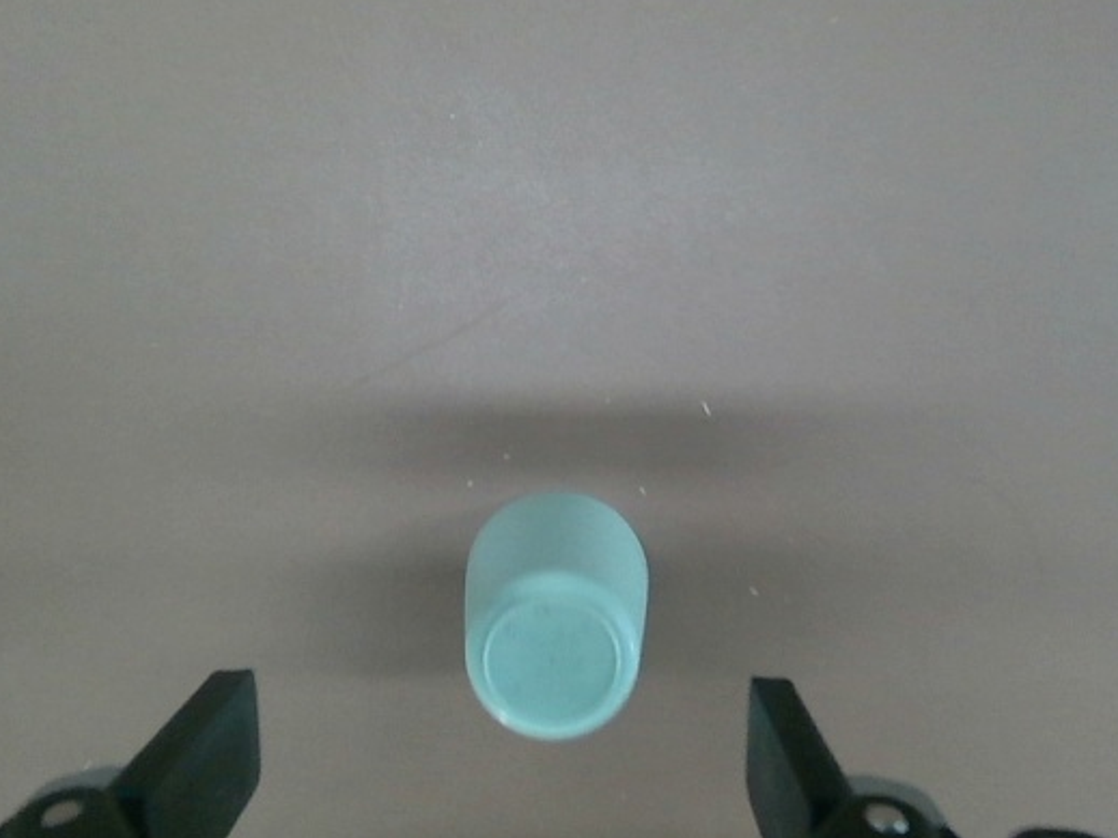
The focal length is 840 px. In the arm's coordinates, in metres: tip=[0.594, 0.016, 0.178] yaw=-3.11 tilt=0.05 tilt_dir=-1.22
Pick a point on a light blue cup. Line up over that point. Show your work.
Light blue cup: pixel (556, 563)
Where the gripper would land: (537, 538)
Gap right in the picture: about 0.008 m
Gap up in the picture: about -0.004 m
Picture right, in the arm's axes = (cos(yaw), sin(yaw)) = (cos(-3.11), sin(-3.11)) = (-1.000, -0.032)
Picture up, in the arm's axes = (-sin(yaw), cos(yaw)) = (0.032, -1.000)
Move = gap right * picture right + gap up * picture up = 0.008 * (-1.000, -0.032) + (-0.004) * (0.032, -1.000) = (-0.008, 0.004) m
Target = tip + move = (0.594, 0.016) + (-0.008, 0.004) = (0.586, 0.020) m
Length of the move = sqrt((-0.008)^2 + 0.004^2) = 0.009 m
Lined up before the move (within 0.02 m)? 0.009 < 0.02, so yes
